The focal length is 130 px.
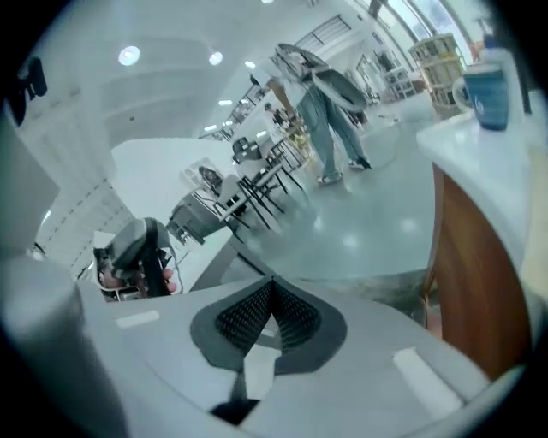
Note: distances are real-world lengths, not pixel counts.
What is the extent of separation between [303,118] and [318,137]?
8.18 inches

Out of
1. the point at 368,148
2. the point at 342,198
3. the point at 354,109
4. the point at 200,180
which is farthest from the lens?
the point at 200,180

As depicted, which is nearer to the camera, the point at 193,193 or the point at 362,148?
the point at 362,148

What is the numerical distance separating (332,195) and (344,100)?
0.78 meters

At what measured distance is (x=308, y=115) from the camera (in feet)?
2.97

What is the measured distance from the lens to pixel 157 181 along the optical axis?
2.37 metres

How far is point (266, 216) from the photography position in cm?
189.1

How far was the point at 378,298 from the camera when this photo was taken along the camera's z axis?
418 mm

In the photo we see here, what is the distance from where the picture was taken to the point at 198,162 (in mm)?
3303

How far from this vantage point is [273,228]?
4.703 feet

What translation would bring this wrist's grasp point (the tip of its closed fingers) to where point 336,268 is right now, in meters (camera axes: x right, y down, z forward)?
(0.329, 0.236, 0.499)

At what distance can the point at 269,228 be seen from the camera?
4.922 feet

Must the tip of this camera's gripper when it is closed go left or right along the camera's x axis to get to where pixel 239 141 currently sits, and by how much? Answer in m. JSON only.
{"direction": "left", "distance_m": 0.576}

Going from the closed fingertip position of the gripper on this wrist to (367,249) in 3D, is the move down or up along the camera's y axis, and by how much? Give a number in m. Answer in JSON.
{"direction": "down", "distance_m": 0.132}

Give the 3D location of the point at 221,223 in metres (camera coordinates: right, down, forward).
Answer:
(-0.936, 0.189, 2.150)

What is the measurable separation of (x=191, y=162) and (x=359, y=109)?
398.0 centimetres

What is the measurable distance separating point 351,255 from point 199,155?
442.2 centimetres

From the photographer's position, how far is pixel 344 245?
2.221 feet

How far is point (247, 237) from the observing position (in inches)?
68.80

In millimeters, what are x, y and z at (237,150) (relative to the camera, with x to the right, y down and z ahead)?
(-607, -1003, 1934)

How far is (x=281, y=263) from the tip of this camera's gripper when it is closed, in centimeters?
87.8

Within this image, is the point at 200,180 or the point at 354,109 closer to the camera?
the point at 354,109

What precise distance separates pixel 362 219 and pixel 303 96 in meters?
1.02

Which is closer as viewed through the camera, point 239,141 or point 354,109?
point 354,109

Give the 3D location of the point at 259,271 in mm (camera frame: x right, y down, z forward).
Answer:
(-83, 319, 662)

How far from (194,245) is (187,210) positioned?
1.15 meters

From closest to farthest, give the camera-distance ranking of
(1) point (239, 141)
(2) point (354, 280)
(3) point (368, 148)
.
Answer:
(2) point (354, 280) → (3) point (368, 148) → (1) point (239, 141)
